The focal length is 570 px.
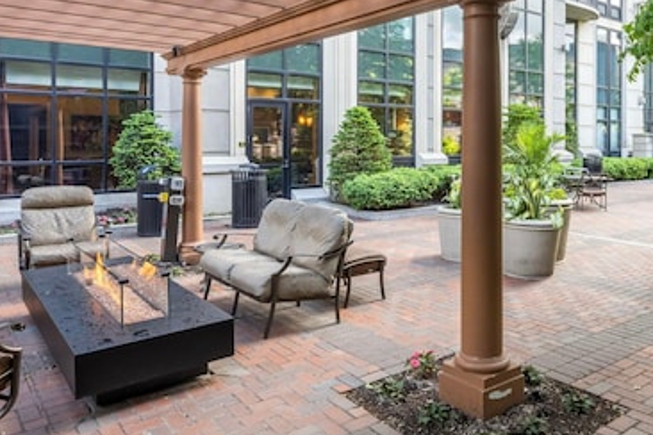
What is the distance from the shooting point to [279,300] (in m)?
5.16

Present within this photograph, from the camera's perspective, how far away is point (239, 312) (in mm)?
5938

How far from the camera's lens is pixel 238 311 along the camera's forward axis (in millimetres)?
5987

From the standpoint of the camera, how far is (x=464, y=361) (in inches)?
143

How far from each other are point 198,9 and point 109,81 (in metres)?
7.21

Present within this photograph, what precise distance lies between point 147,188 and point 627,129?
851 inches

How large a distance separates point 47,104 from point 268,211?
711cm

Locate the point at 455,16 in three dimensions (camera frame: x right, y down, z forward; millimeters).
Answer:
(4058, -6290, 17003)

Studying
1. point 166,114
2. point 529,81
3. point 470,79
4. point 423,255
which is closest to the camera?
point 470,79

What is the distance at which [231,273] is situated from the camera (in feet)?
18.4

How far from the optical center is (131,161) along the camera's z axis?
447 inches

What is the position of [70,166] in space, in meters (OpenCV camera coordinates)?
(-4.90, -1.03, 11.69)

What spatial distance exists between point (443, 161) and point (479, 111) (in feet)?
44.6

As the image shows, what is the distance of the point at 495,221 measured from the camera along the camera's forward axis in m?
3.53

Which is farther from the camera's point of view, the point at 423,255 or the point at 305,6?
the point at 423,255

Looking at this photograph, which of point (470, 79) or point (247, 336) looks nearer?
point (470, 79)

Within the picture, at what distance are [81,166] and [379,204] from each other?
6059mm

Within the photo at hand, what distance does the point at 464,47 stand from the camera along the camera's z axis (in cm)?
348

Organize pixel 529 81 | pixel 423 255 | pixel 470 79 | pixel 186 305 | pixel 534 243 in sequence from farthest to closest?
pixel 529 81
pixel 423 255
pixel 534 243
pixel 186 305
pixel 470 79

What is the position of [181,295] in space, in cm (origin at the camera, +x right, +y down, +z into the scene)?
(-116, 62, 490)

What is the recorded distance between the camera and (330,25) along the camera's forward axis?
481 centimetres

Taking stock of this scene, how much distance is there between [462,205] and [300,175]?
1099cm

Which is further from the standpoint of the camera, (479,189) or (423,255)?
(423,255)
